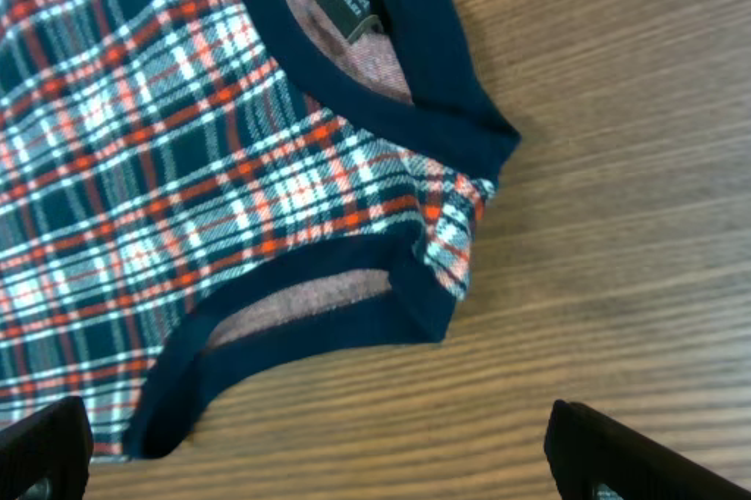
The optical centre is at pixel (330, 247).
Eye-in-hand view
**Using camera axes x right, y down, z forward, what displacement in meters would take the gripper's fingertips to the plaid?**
(-0.111, -0.079, 0.143)

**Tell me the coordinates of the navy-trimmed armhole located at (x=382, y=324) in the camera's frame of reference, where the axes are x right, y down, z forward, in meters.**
(0.023, 0.034, 0.210)

